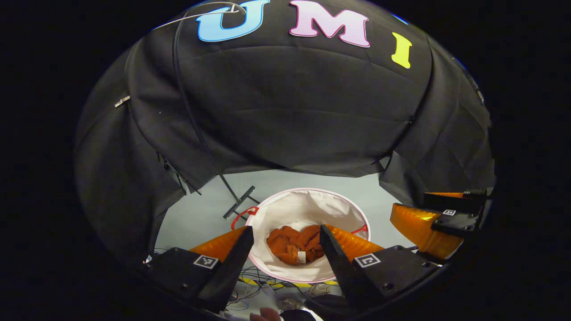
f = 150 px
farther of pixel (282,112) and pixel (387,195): Pixel (387,195)
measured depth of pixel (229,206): 930 mm
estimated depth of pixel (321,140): 756 mm
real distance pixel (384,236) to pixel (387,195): 381 mm
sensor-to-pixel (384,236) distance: 718 mm
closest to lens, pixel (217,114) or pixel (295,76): Pixel (295,76)
